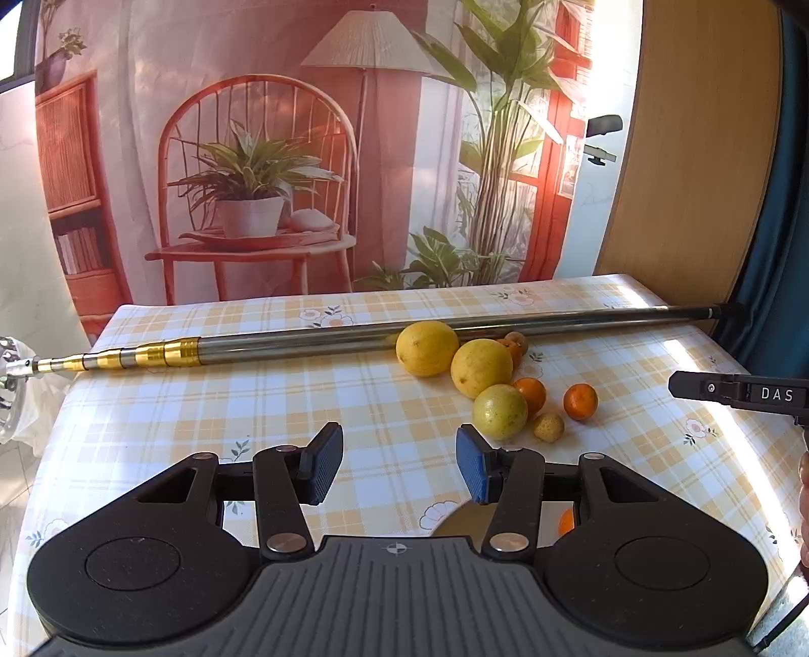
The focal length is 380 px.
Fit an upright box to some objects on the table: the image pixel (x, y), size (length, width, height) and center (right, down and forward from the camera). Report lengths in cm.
1. yellow round fruit: [500, 412]; [4.3, 3.3, 4.4]; [8.0, 7.7, 30.5] cm
2. yellow round fruit: [548, 427]; [2.7, 1.5, 2.3]; [12.8, 9.0, 31.0] cm

